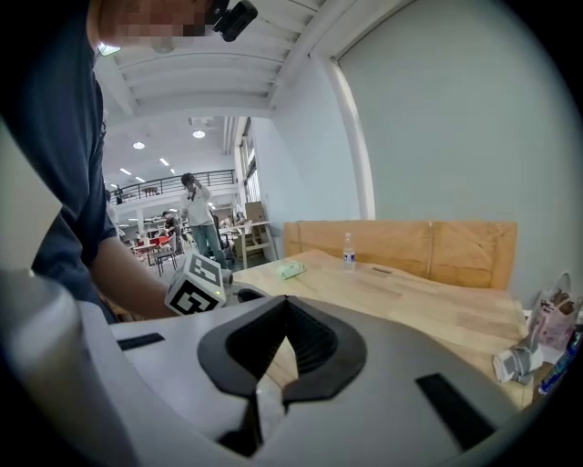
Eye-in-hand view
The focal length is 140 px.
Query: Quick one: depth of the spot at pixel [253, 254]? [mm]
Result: Around 3024 millimeters.
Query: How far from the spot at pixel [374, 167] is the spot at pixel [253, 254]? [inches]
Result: Around 109.8 inches.
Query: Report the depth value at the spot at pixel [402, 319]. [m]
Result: Around 0.337 meters.
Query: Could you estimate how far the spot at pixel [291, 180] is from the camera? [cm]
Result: Around 170.9 centimeters.
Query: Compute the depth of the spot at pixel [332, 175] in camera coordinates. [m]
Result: Around 1.073 meters.
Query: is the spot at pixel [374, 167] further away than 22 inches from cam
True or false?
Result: True.
